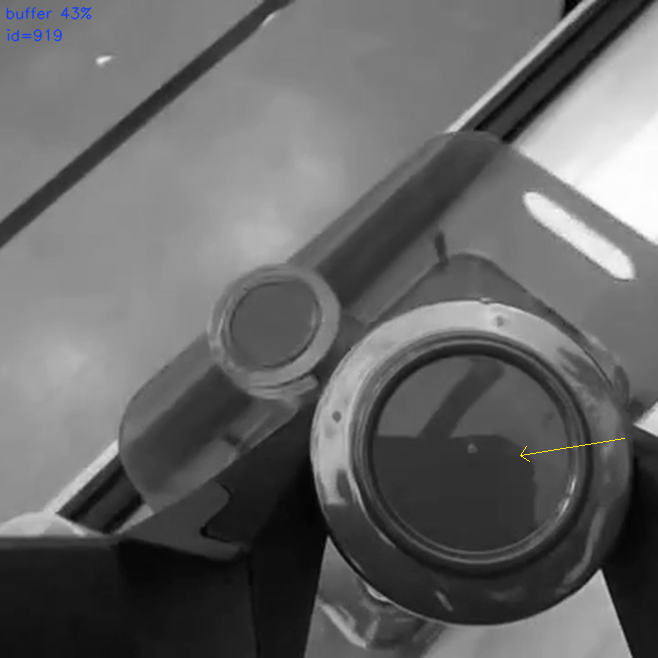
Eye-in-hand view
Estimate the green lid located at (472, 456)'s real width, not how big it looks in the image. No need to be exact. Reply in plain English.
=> Close to 4 cm.
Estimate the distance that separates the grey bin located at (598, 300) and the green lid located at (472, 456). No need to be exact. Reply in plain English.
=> ~25 cm
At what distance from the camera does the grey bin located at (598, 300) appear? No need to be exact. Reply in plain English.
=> Around 31 cm.
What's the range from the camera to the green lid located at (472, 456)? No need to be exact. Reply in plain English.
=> 8 cm or so.
